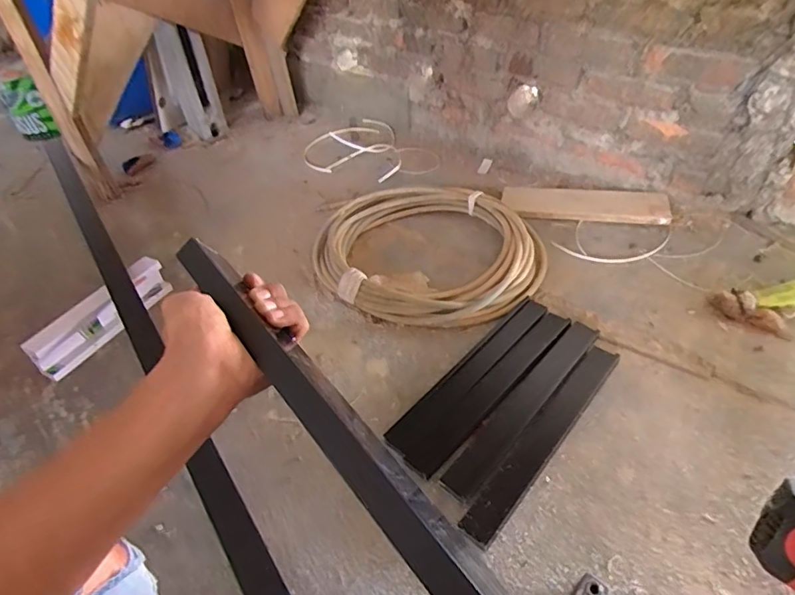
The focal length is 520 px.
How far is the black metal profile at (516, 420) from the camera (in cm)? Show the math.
Edge pixels: (585, 325), (451, 493)
True size ~ 32.8 cm
Apparent size = sqrt((585 - 451)**2 + (493 - 325)**2) = 215 px
Distance = focal length * true size / apparent size = 520 * 32.8 / 215 = 79.3 cm
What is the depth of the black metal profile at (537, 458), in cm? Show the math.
Edge pixels: (603, 351), (471, 538)
True size ~ 34.0 cm
Apparent size = sqrt((603 - 471)**2 + (538 - 351)**2) = 229 px
Distance = focal length * true size / apparent size = 520 * 34.0 / 229 = 77.2 cm
